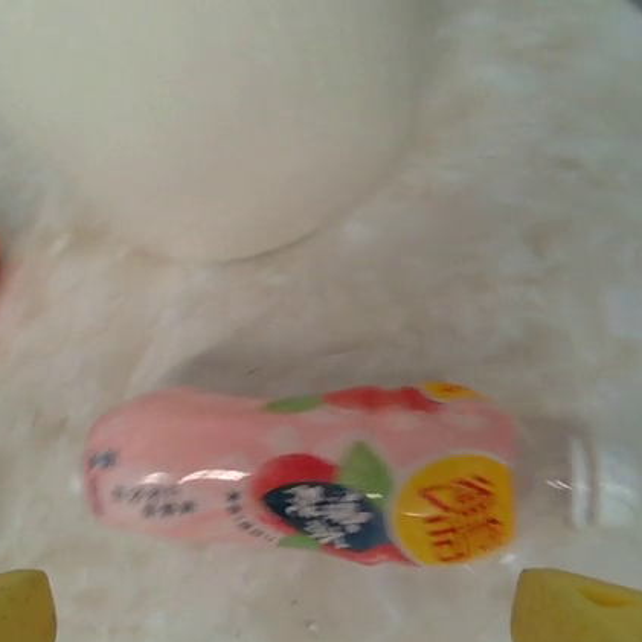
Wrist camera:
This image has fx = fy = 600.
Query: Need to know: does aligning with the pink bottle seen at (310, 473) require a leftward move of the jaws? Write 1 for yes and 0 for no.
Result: 0
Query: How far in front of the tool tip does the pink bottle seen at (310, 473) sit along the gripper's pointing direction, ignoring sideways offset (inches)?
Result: 4.2 inches.
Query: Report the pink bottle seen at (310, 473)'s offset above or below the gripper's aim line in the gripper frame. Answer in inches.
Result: 2.0 inches down.
